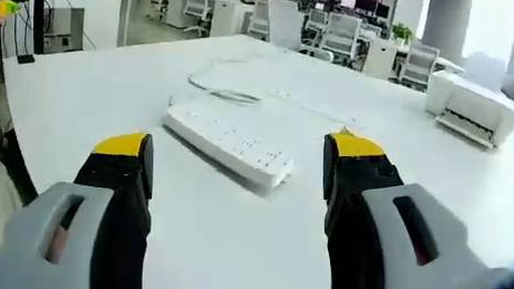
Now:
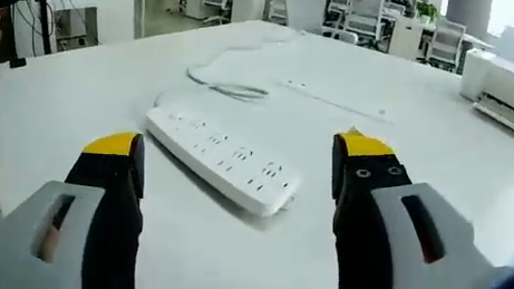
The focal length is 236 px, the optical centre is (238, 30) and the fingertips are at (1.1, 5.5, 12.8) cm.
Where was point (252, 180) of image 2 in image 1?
[260, 160]
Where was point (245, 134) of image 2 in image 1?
[249, 129]
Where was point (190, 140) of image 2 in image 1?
[207, 132]
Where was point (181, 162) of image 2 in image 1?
[198, 149]
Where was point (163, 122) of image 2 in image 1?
[183, 118]
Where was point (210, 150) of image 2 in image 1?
[224, 139]
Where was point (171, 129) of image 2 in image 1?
[190, 124]
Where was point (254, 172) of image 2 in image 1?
[261, 154]
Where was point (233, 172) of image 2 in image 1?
[245, 154]
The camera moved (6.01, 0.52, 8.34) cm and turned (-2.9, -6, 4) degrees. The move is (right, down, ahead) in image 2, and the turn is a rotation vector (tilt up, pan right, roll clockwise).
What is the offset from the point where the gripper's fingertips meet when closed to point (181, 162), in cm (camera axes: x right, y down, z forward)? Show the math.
Same point in image 1: (198, 149)
Lens distortion: too large to triangulate
Depth ≈ 26.3 cm
Right of the camera ≈ -7.3 cm
Down from the camera ≈ 16.9 cm
Offset = (right, down, depth) − fingertips = (-7.3, 16.9, 26.3) − (1.1, 5.5, 12.8) = (-8.4, 11.4, 13.5) cm
Would closing now pinch that exact spot? no
